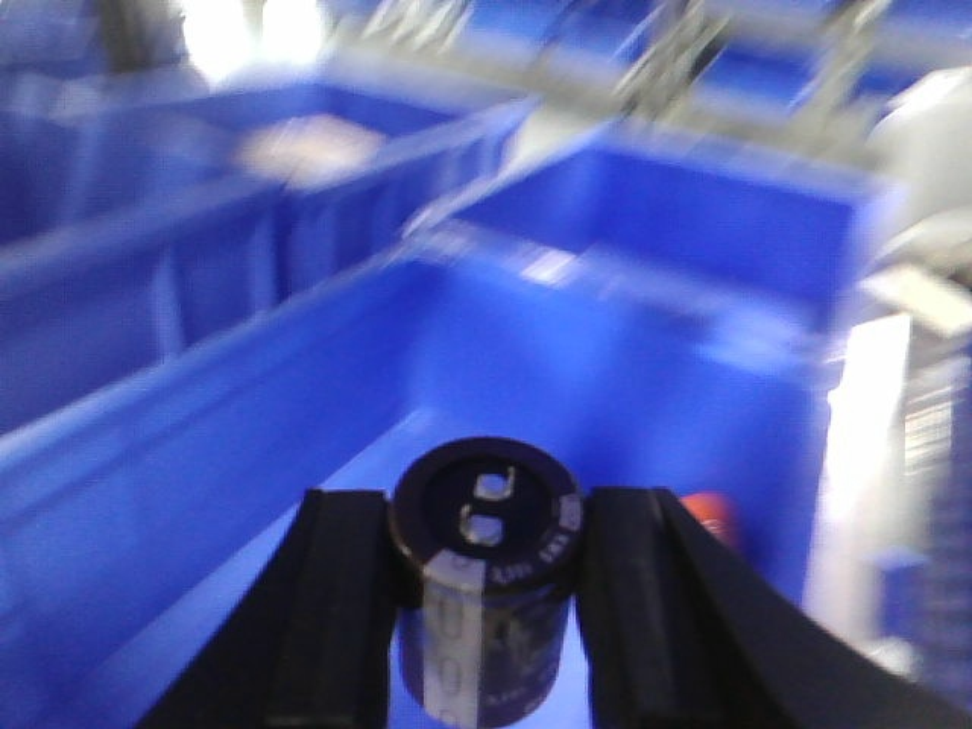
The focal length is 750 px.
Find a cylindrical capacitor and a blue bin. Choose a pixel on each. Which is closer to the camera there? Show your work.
Cylindrical capacitor: pixel (488, 512), depth ≈ 10.5 cm
Blue bin: pixel (149, 497), depth ≈ 38.0 cm
Depths: 10.5 < 38.0
Closer to the camera: cylindrical capacitor
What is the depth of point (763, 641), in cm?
7.3
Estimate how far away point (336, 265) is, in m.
0.70
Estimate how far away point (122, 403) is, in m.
0.35
